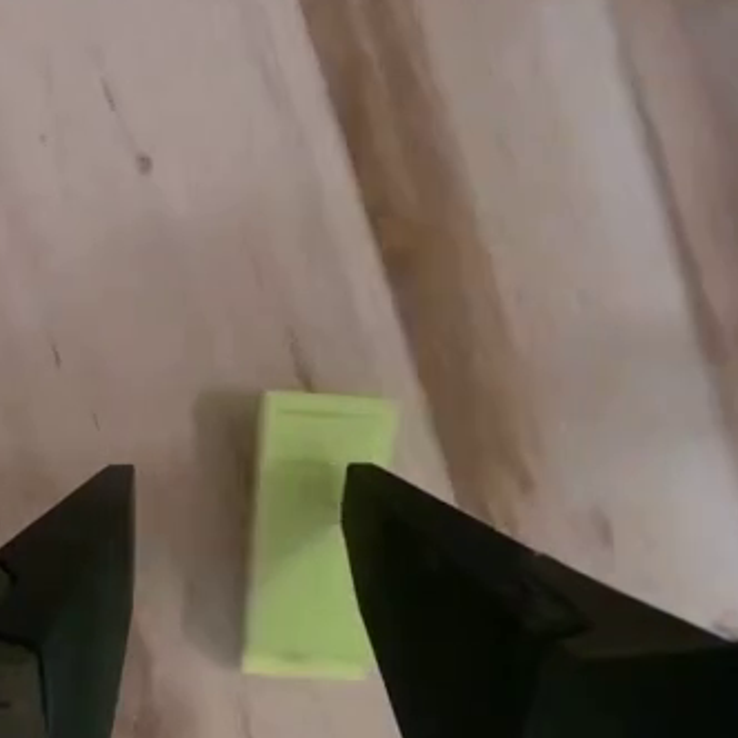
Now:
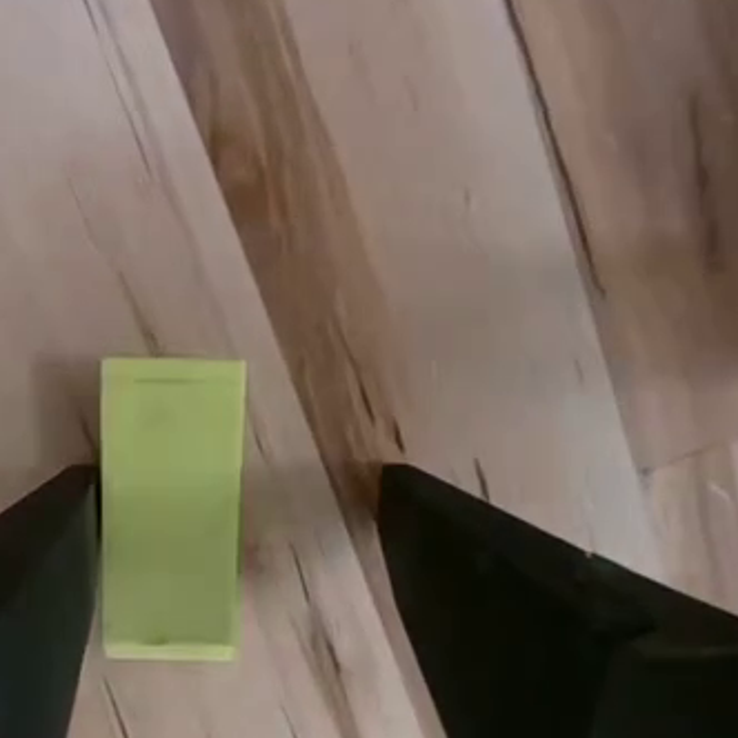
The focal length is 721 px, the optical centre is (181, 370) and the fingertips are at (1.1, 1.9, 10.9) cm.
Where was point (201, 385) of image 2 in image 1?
[352, 419]
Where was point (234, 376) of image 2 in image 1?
[382, 413]
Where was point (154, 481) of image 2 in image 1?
[302, 507]
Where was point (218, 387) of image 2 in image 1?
[368, 422]
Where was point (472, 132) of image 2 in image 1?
[603, 216]
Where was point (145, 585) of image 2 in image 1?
[288, 603]
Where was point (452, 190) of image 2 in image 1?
[586, 271]
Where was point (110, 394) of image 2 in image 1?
[269, 425]
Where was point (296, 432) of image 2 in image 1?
[434, 468]
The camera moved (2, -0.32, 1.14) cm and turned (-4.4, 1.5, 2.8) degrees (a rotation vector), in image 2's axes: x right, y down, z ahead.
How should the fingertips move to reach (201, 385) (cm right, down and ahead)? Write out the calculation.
Match in image 1: (352, 419)
Lens distortion: small
Without the rotation = (352, 419) rotated by (4.4, -1.5, -2.8) degrees = (333, 356)
Parallax in x = 333 − 201 = 132 px
Pixels from centre = 333 − 181 = 152 px
Depth = (focal length × move right − pixels from centre × move ahead) ÷ parallax = (721 × 2 − 152 × 1.14) ÷ 132 = (1442 − 173.28) ÷ 132 = 1268.72 ÷ 132 = 9.6 cm
Right of the camera = (x − centre x) × depth ÷ focal length = (201 − 181) × 9.6 ÷ 721 = 0.3 cm
Down from the camera = (y − centre y) × depth ÷ focal length = (385 − 370) × 9.6 ÷ 721 = 0.2 cm
From the fingertips = (right, down, depth) − fingertips = (0.3, 0.2, 9.6) − (1.1, 1.9, 10.9) = (-0.8, -1.7, -1.3) cm
Between the fingers? no
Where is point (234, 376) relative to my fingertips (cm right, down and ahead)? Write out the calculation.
Match in image 1: (382, 413)
Lens distortion: small
Without the rotation = (382, 413) rotated by (4.4, -1.5, -2.8) degrees = (362, 348)
Parallax in x = 362 − 234 = 128 px
Pixels from centre = 362 − 181 = 181 px
Depth = (focal length × move right − pixels from centre × move ahead) ÷ parallax = (721 × 2 − 181 × 1.14) ÷ 128 = (1442 − 206.34) ÷ 128 = 1235.66 ÷ 128 = 9.7 cm
Right of the camera = (x − centre x) × depth ÷ focal length = (234 − 181) × 9.7 ÷ 721 = 0.7 cm
Down from the camera = (y − centre y) × depth ÷ focal length = (376 − 370) × 9.7 ÷ 721 = 0.1 cm
From the fingertips = (right, down, depth) − fingertips = (0.7, 0.1, 9.7) − (1.1, 1.9, 10.9) = (-0.4, -1.8, -1.2) cm
Between the fingers? no
